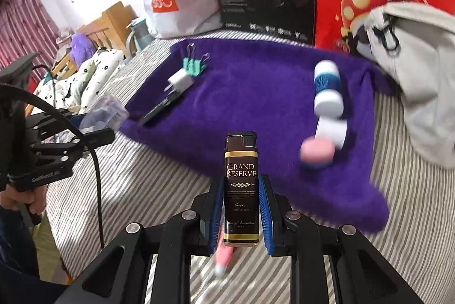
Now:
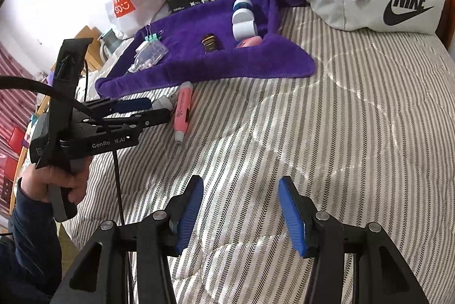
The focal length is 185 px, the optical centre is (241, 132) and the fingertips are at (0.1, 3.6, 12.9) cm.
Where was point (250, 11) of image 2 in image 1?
[340, 95]
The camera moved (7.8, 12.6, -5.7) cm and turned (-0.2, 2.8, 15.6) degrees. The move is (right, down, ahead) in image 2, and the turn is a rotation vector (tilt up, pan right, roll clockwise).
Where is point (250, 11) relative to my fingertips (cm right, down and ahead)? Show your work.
In image 1: (340, 95)
Lens distortion: too large to triangulate
Depth ≈ 25.0 cm
Right of the camera ≈ 1.5 cm
Down from the camera ≈ -19.4 cm
Offset = (right, down, depth) − fingertips = (1.5, -19.4, 25.0) − (0.1, 3.6, 12.9) = (1.4, -23.0, 12.1) cm
Between the fingers? no
